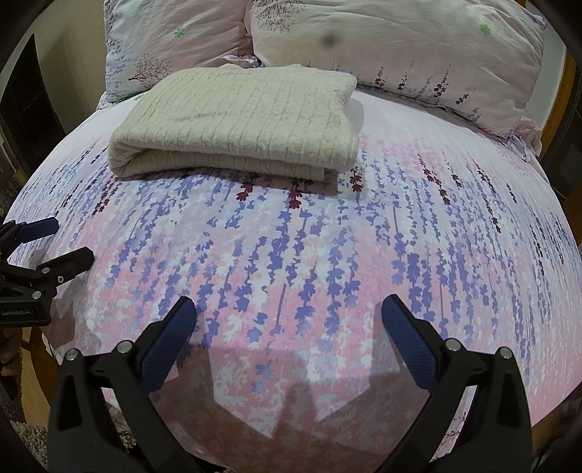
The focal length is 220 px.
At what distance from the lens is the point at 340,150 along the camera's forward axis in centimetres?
13.1

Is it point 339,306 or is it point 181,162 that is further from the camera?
point 181,162

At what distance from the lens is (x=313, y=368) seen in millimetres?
98

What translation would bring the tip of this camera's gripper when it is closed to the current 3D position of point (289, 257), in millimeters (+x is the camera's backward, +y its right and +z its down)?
(-3, -1, -25)

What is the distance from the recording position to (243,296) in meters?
0.118

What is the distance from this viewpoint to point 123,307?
0.108 metres

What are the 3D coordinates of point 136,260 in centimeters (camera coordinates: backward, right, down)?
(-12.4, -10.3, 1.5)

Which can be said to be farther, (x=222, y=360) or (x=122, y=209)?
(x=122, y=209)

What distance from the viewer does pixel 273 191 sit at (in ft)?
0.529

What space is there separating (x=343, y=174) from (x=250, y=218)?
0.274 feet

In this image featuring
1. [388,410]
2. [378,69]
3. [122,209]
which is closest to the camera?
[388,410]

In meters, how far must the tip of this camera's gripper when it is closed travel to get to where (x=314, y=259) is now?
0.028

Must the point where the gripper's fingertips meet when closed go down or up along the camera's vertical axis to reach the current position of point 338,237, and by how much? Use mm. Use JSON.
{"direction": "up", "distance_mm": 37}

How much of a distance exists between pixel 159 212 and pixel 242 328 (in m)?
0.103

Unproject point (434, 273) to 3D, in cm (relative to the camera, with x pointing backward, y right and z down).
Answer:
(-12.5, 9.5, 2.3)

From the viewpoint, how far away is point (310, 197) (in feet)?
0.519

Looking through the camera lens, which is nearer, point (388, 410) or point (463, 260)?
point (388, 410)

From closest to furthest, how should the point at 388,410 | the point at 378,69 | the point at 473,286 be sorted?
the point at 388,410 → the point at 473,286 → the point at 378,69

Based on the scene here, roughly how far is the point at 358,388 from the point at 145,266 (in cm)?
14.5

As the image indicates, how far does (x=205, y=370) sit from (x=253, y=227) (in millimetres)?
92

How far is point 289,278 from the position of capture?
4.89 inches

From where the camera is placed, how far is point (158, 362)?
66 millimetres

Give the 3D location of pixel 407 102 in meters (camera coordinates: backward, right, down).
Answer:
(-0.290, 0.199, -0.231)

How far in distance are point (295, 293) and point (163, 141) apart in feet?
0.479

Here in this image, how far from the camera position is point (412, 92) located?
0.274 metres

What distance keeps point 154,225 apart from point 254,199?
76 mm

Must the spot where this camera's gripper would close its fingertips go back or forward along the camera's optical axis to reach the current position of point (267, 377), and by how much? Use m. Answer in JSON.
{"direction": "back", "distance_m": 0.034}
